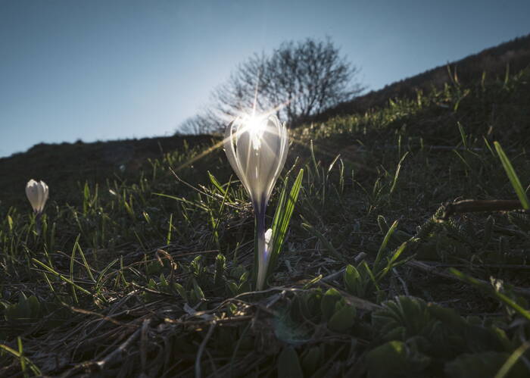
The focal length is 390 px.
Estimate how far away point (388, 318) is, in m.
0.195
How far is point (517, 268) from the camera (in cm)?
25.6
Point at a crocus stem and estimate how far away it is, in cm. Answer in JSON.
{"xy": [261, 248], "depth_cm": 24.4}
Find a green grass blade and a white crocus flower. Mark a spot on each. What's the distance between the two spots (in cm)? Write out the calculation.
Green grass blade: at (283, 218), depth ~ 25.9 cm
White crocus flower: at (257, 170), depth ~ 24.7 cm
Gap in the image plane ~ 3.5 cm
Depth gap = 25.9 - 24.7 = 1.2 cm
Total distance = sqrt(gap in the image plane**2 + depth gap**2) = sqrt(3.5**2 + 1.2**2) = 3.7 cm
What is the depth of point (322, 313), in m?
0.213
